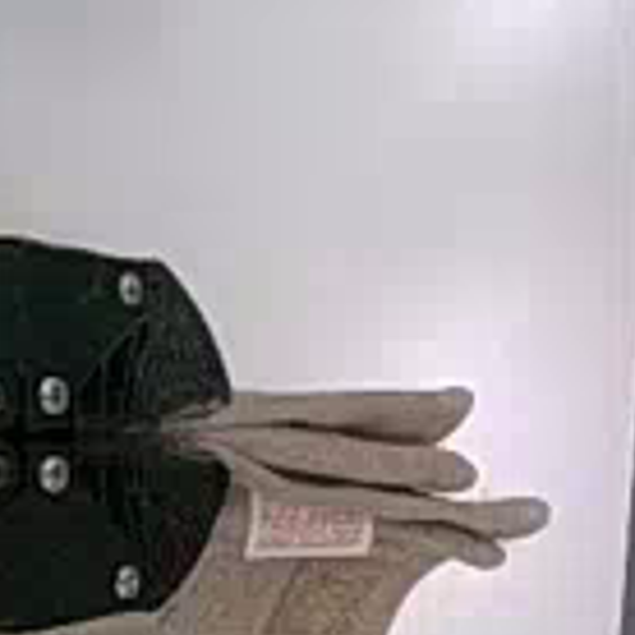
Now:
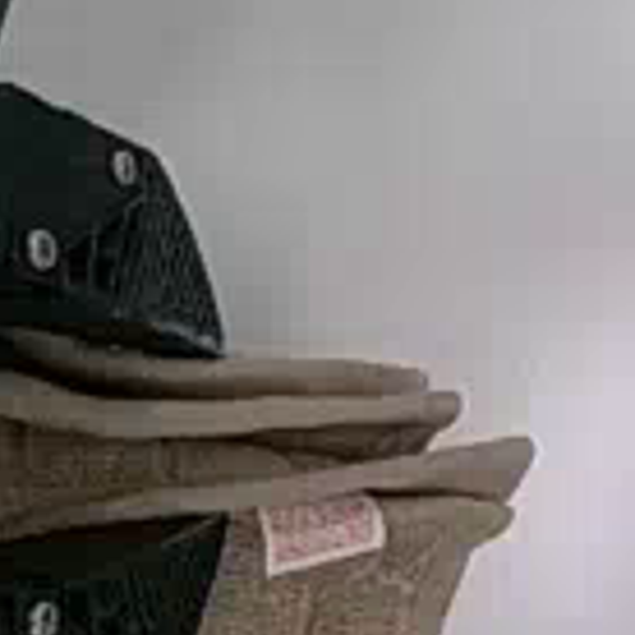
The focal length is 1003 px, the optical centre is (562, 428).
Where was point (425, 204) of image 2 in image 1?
[191, 163]
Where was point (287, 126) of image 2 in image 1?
[65, 102]
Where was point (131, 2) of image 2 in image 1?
out of view
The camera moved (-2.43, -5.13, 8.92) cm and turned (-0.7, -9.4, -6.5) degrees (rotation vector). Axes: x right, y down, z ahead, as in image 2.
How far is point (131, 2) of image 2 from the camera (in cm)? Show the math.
In image 1: out of view, so can't triangulate
Estimated depth: about 27.9 cm
